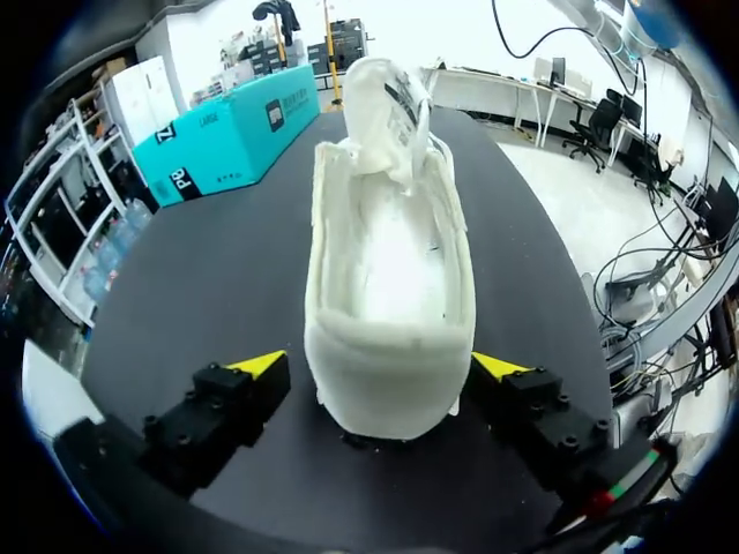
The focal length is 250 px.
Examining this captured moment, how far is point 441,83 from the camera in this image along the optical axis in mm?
2192

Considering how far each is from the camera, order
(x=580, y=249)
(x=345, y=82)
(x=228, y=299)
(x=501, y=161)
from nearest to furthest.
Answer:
(x=345, y=82) → (x=228, y=299) → (x=501, y=161) → (x=580, y=249)

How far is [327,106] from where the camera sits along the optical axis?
2.509 meters

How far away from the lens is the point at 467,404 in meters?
0.137

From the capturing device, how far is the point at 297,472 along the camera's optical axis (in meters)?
0.115

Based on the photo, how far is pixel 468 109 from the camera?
2418 millimetres

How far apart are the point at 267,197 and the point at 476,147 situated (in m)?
0.351

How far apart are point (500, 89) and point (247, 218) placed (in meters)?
3.320

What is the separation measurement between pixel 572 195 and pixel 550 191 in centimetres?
25.0

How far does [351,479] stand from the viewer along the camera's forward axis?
11.2cm

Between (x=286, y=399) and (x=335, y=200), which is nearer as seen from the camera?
(x=335, y=200)

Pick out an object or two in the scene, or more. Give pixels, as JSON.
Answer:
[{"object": "shoe", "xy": [393, 266]}]

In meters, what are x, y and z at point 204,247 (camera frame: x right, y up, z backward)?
(-0.219, 0.031, -0.256)

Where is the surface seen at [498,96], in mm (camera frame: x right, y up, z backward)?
(1548, 2200, -2171)

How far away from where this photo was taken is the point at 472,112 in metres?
2.446

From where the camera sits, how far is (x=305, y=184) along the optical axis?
1.026ft

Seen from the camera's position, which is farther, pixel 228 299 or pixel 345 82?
pixel 228 299

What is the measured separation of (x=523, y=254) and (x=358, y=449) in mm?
222
